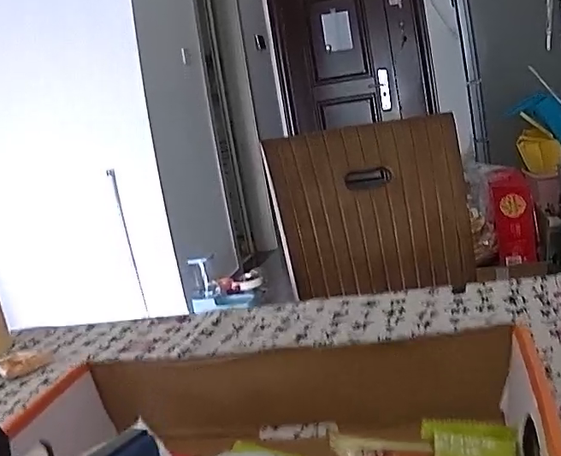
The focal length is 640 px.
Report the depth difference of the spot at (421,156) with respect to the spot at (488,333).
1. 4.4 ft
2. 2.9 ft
2
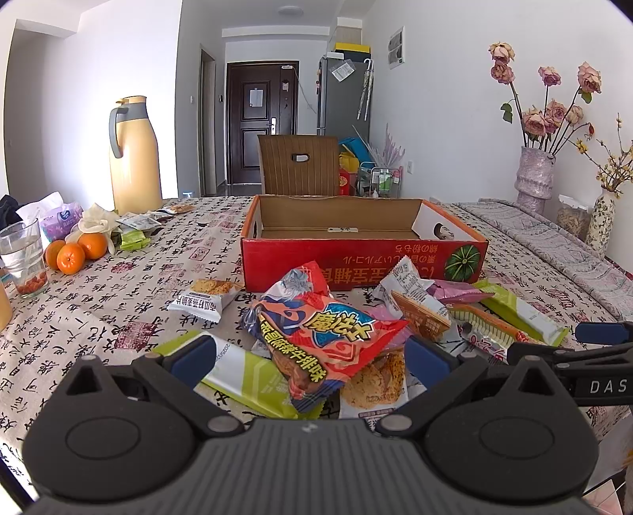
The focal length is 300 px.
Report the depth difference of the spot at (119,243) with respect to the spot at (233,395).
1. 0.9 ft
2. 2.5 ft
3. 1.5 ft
1
